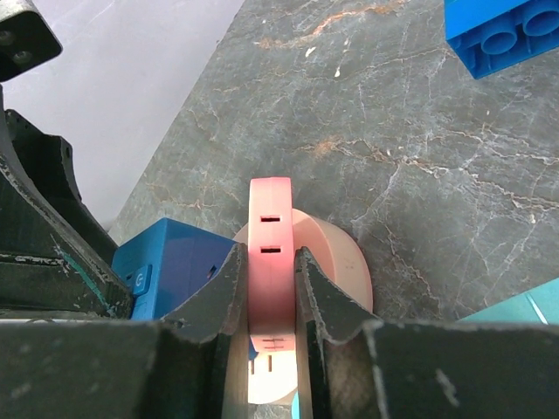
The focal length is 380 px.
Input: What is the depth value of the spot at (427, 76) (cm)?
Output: 20.2
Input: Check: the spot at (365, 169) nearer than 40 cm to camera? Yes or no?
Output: Yes.
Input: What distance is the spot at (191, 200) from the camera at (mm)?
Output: 358
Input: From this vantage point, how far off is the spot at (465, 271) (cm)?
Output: 15.5
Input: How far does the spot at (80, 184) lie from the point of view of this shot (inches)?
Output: 21.8
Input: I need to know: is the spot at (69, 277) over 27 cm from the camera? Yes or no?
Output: No.
